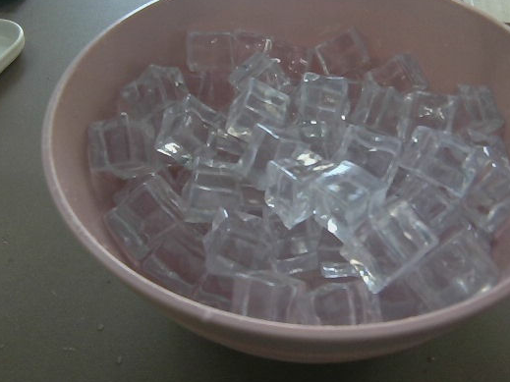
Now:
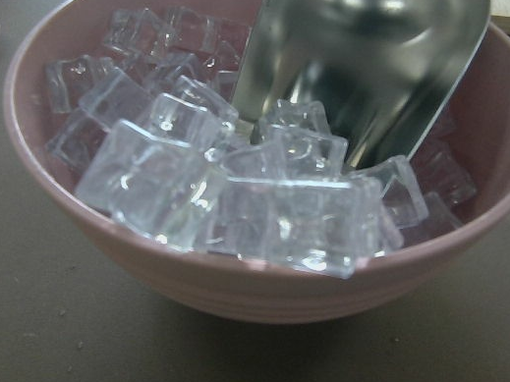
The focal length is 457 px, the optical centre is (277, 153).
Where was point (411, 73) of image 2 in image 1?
moved
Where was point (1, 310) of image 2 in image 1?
[40, 324]
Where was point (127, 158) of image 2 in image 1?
moved
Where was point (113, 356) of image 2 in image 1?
[152, 372]
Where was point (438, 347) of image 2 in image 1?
[475, 366]
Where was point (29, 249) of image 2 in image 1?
[66, 262]
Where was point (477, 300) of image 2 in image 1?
out of view
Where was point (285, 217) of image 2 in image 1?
moved
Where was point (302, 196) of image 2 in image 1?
moved
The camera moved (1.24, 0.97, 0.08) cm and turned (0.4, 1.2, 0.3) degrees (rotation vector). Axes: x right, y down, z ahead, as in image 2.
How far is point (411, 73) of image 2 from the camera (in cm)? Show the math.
In image 1: it moved, so can't triangulate
Depth ≈ 19.8 cm
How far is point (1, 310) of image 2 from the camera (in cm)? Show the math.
In image 1: (40, 324)
Lens distortion: small
With the camera's turn undone = (40, 324) rotated by (-0.4, -1.2, -0.3) degrees = (28, 331)
Parallax in x = 28 − 1 = 27 px
Pixels from centre = 28 − 277 = -249 px
Depth = (focal length × move right − pixels from centre × move ahead) / parallax = (457 × 1.24 − (-249) × 0.08) / 27 = (566.68 − (-19.92)) / 27 = 586.6 / 27 = 21.7 cm
